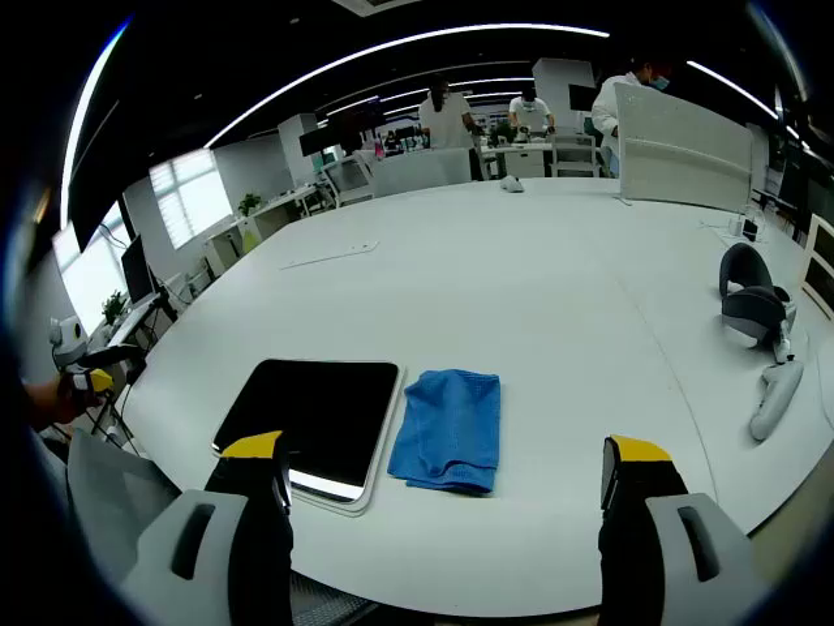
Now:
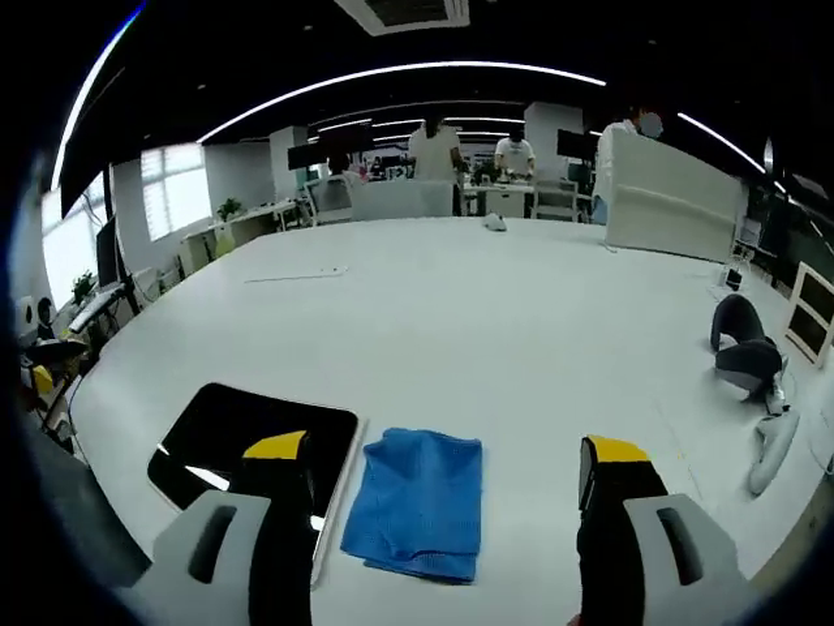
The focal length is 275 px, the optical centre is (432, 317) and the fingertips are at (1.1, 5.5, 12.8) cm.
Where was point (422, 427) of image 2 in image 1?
[450, 367]
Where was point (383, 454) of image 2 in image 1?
[420, 392]
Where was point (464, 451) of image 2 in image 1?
[485, 385]
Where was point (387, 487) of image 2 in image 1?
[424, 418]
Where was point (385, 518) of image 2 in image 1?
[422, 443]
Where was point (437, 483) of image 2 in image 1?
[463, 411]
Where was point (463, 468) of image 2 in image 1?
[484, 397]
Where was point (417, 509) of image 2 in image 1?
[447, 432]
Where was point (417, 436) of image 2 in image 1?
[446, 375]
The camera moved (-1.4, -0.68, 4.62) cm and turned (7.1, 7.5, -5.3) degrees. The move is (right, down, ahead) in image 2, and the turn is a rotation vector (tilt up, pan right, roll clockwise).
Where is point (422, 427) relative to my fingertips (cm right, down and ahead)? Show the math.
In image 1: (450, 367)
Lens distortion: too large to triangulate
Depth by eye ≈ 22.4 cm
Right of the camera ≈ -0.9 cm
Down from the camera ≈ 9.5 cm
Offset = (right, down, depth) − fingertips = (-0.9, 9.5, 22.4) − (1.1, 5.5, 12.8) = (-2.0, 4.0, 9.6) cm
Would closing now pinch that exact spot? no
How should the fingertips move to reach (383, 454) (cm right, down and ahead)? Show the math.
In image 1: (420, 392)
Lens distortion: too large to triangulate
Depth by eye ≈ 18.5 cm
Right of the camera ≈ -3.7 cm
Down from the camera ≈ 10.3 cm
Offset = (right, down, depth) − fingertips = (-3.7, 10.3, 18.5) − (1.1, 5.5, 12.8) = (-4.8, 4.8, 5.7) cm
Would closing now pinch that exact spot? no
